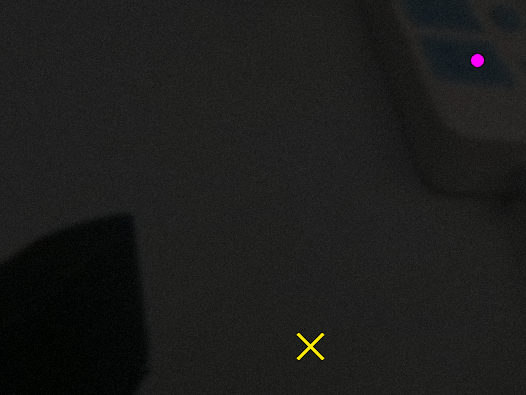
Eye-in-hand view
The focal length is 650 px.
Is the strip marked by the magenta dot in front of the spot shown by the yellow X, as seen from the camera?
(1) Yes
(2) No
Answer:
2
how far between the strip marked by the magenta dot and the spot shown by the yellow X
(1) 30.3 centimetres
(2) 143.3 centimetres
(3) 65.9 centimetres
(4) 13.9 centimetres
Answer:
4
